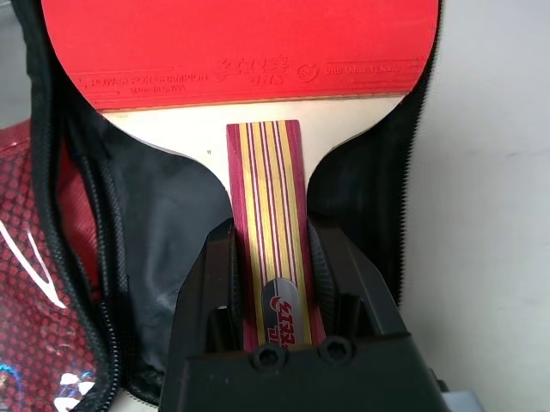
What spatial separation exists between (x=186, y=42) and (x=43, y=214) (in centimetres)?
9.6

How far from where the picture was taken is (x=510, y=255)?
145mm

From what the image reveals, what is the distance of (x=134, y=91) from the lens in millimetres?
118

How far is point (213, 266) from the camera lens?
9.6cm

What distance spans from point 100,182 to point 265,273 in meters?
0.090

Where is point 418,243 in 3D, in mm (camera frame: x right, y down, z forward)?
(65, 16, 147)

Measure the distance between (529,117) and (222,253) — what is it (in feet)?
0.481

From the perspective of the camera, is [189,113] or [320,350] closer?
[320,350]

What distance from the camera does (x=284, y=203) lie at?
11.8 centimetres

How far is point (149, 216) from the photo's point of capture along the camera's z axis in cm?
15.3

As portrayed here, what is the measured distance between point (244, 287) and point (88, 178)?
9.0 cm

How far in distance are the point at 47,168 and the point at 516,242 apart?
206 mm

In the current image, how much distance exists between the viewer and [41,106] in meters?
0.147

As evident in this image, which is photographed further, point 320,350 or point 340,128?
point 340,128

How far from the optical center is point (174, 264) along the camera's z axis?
0.151 m

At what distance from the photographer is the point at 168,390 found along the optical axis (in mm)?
64

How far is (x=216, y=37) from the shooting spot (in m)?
0.119

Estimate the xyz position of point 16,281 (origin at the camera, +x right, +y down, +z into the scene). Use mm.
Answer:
(-111, 33, 147)

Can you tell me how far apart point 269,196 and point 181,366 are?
0.209 ft

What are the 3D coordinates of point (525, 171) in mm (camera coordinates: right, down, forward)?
(112, -15, 146)

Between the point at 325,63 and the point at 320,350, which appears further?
the point at 325,63
